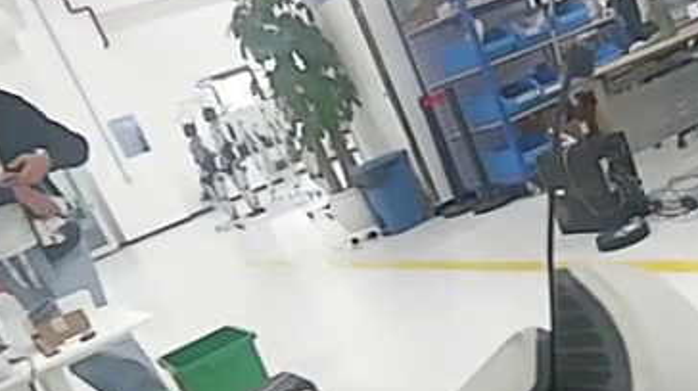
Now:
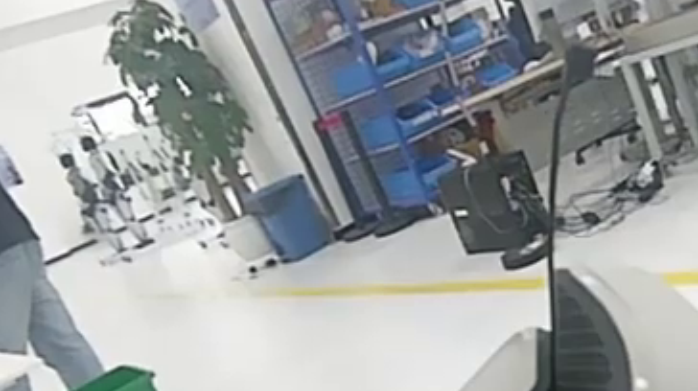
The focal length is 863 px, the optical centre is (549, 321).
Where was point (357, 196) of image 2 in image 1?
[458, 173]
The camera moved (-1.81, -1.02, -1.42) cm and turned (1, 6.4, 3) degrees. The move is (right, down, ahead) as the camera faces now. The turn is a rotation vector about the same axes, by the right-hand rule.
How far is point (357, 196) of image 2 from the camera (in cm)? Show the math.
In image 1: (458, 173)
Lens distortion: small
With the camera's turn undone = (458, 173) rotated by (-1, -6.4, -3) degrees = (352, 193)
Shift in x = 352 − 357 = -5 px, too small to triangulate
Depth by eye ≈ 494.2 cm
